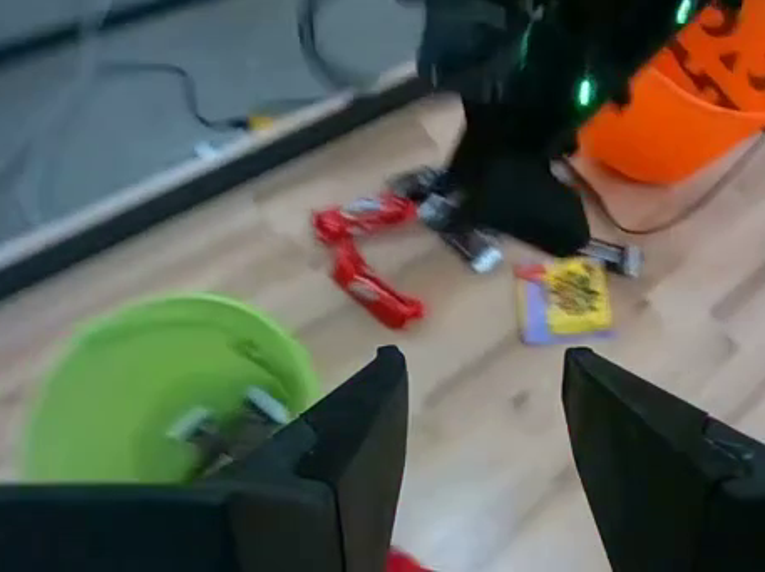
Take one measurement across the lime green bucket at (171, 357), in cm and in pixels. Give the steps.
Physical span ~ 14.0 cm
Opposite edges: (42, 388), (317, 388)
Span in pixels = 317 - 42 = 275 px
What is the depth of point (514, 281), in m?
0.472
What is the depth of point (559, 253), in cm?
30.3
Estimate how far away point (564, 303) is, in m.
0.465
